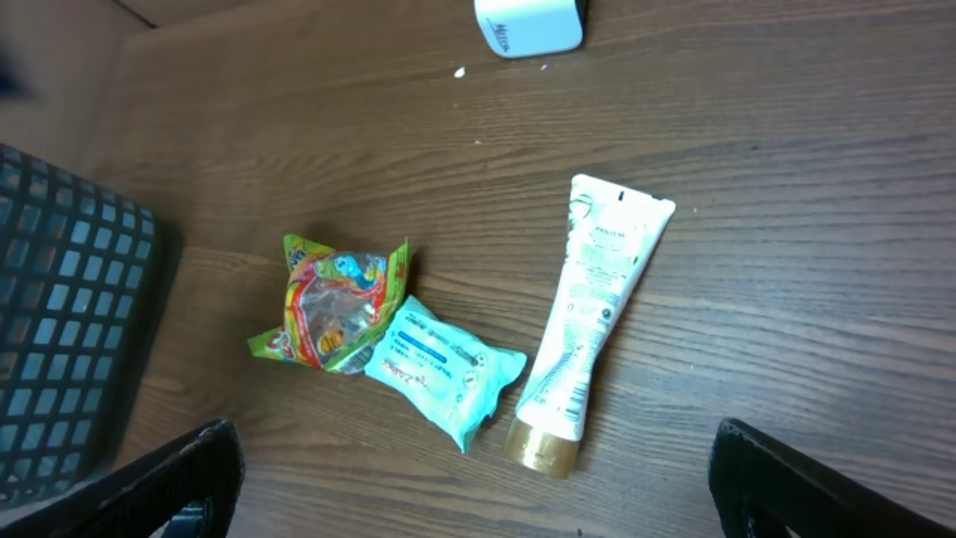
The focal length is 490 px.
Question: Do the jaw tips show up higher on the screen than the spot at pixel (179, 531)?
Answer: Yes.

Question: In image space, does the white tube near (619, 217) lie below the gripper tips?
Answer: No.

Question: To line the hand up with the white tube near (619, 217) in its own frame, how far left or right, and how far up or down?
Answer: Shift 105mm right and 43mm down.

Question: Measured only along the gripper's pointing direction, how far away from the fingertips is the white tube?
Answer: Around 266mm forward.

